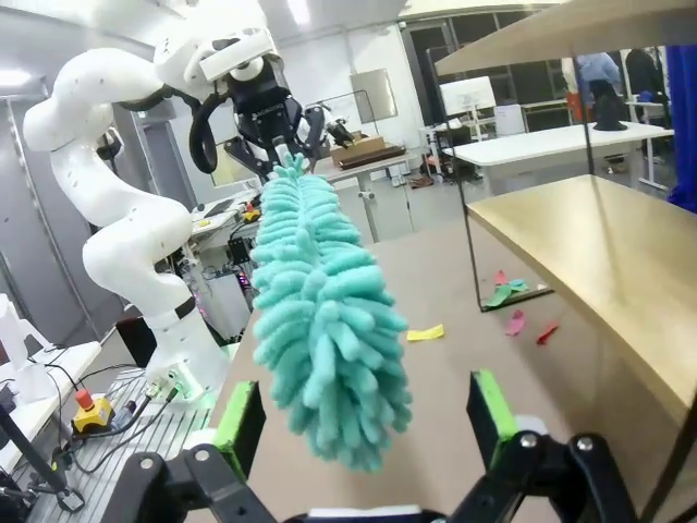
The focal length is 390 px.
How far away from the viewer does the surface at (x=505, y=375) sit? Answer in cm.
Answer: 41.3 centimeters
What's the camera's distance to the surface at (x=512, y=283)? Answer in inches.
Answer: 23.1 inches
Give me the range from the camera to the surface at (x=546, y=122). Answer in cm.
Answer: 595.8 centimeters
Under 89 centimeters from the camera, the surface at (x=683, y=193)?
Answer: Yes
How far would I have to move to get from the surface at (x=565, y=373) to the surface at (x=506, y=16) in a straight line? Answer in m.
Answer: 7.576 meters
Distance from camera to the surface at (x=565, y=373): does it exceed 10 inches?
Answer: Yes
